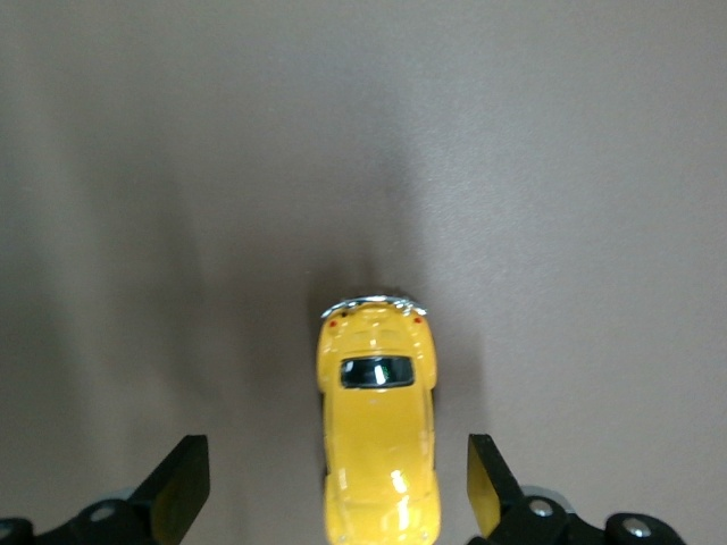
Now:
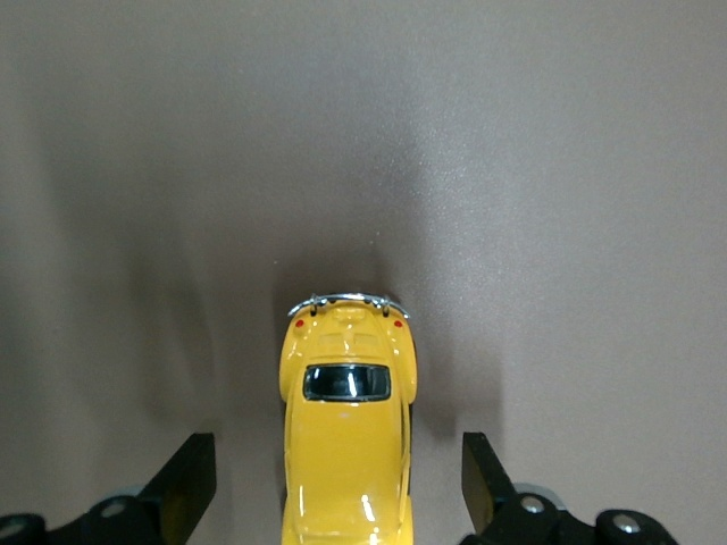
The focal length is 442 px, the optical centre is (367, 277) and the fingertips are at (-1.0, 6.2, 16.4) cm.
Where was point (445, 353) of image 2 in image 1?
[459, 344]
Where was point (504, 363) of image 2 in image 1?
[513, 351]
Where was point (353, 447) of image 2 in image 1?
[384, 424]
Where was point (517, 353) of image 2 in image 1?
[523, 341]
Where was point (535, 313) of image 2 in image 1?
[538, 306]
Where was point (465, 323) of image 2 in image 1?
[476, 317]
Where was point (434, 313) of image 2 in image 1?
[448, 310]
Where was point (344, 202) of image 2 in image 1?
[350, 206]
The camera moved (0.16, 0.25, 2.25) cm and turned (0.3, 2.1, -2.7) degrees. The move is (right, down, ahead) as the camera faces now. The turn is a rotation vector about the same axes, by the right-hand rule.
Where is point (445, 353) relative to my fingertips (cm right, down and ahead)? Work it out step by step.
In image 1: (459, 344)
Lens distortion: small
Corrected for the turn = (459, 344) rotated by (-0.3, -2.1, 2.7) degrees = (439, 350)
Parallax in x = 439 − 445 = -6 px, too small to triangulate
Depth by eye ≈ 15.8 cm
Right of the camera = (x − centre x) × depth ÷ focal length = (445 − 367) × 15.8 ÷ 442 = 2.8 cm
Down from the camera = (y − centre y) × depth ÷ focal length = (353 − 277) × 15.8 ÷ 442 = 2.7 cm
Offset = (right, down, depth) − fingertips = (2.8, 2.7, 15.8) − (-1.0, 6.2, 16.4) = (3.8, -3.5, -0.6) cm
Would closing now pinch that exact spot? no
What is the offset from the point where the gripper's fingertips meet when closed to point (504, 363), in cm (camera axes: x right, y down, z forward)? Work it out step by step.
In image 1: (513, 351)
Lens distortion: small, but the point shifts too little to triangulate reliably
Depth by eye ≈ 15.8 cm
Right of the camera = (x − centre x) × depth ÷ focal length = (504 − 367) × 15.8 ÷ 442 = 4.9 cm
Down from the camera = (y − centre y) × depth ÷ focal length = (363 − 277) × 15.8 ÷ 442 = 3.1 cm
Offset = (right, down, depth) − fingertips = (4.9, 3.1, 15.8) − (-1.0, 6.2, 16.4) = (5.9, -3.1, -0.6) cm
Would closing now pinch that exact spot? no
